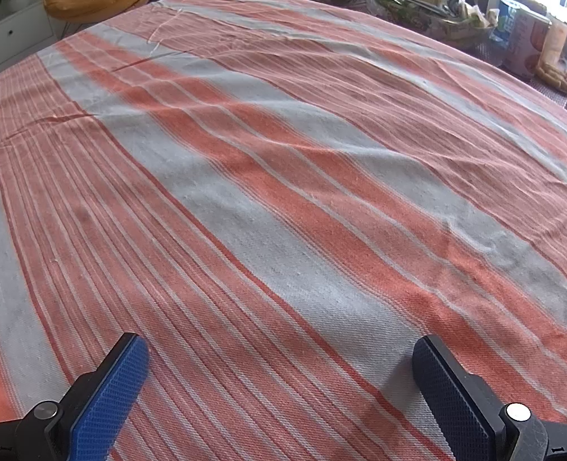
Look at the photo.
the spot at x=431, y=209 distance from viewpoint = 6.1 in
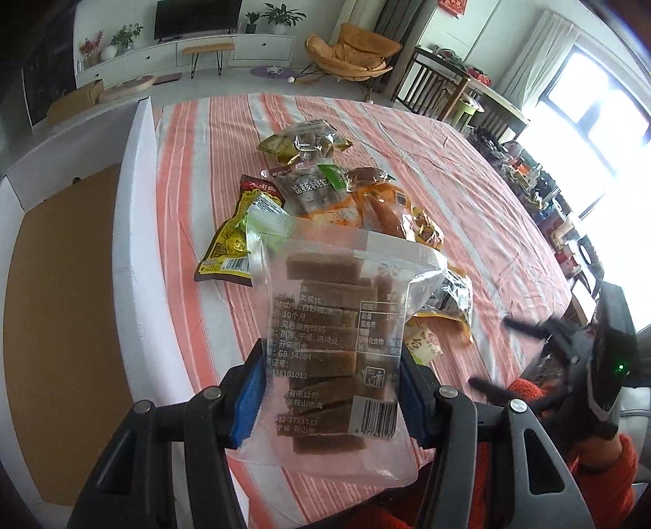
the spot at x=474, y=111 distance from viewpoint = 61.5 in
